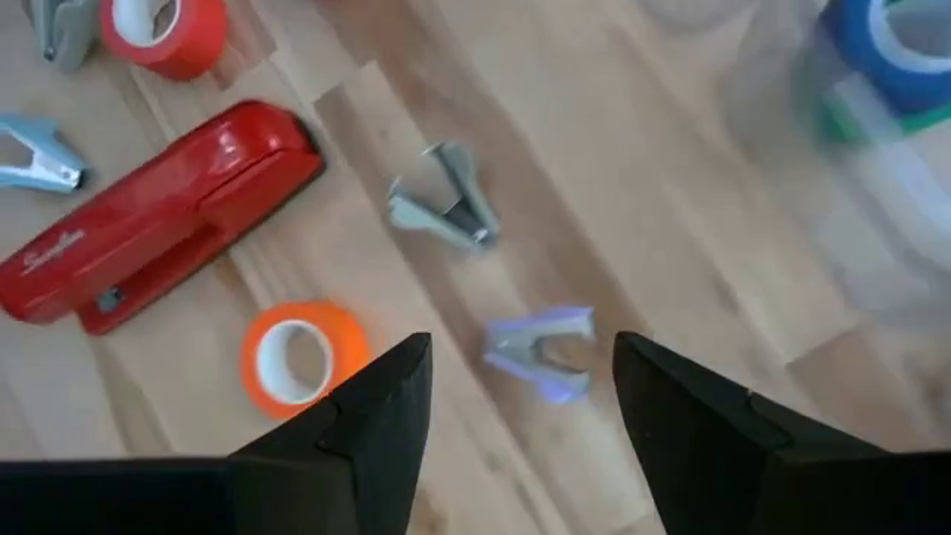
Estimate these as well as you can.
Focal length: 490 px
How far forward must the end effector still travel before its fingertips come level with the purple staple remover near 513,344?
The purple staple remover near 513,344 is 117 millimetres ahead.

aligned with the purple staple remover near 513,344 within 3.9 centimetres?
No

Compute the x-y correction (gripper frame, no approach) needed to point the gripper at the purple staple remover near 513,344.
Go 4 millimetres to the right and 64 millimetres down.

